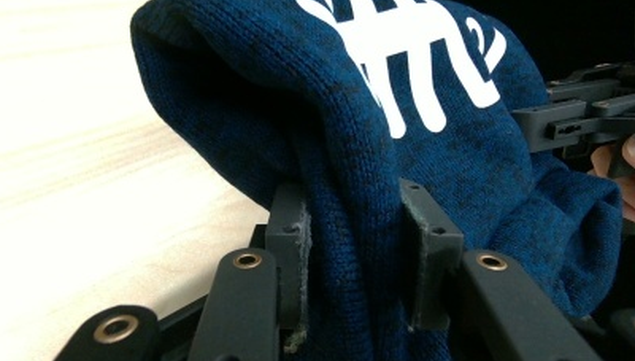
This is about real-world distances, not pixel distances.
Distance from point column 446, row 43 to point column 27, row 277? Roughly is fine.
22cm.
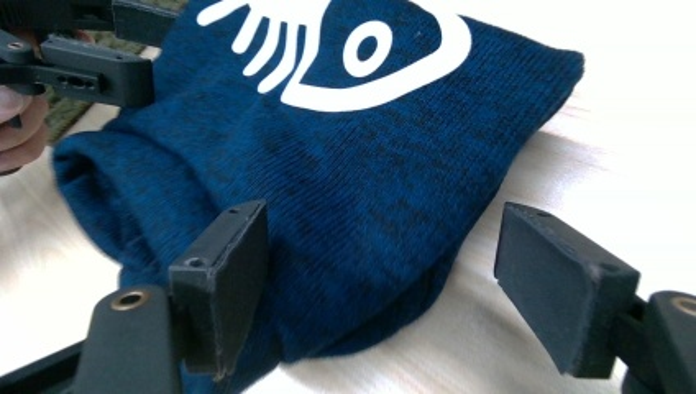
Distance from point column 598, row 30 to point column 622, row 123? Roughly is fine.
5cm.
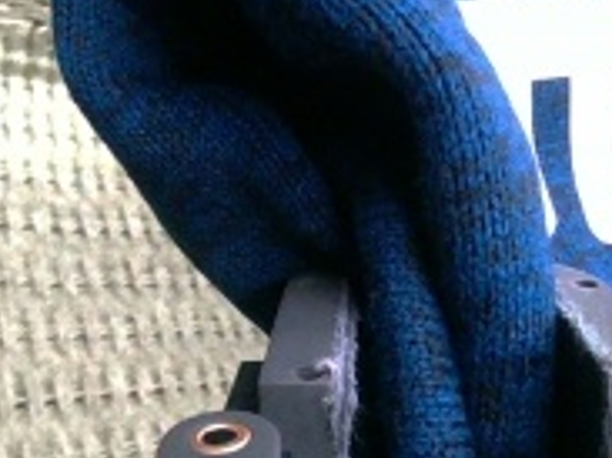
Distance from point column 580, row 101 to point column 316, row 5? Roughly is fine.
9cm.
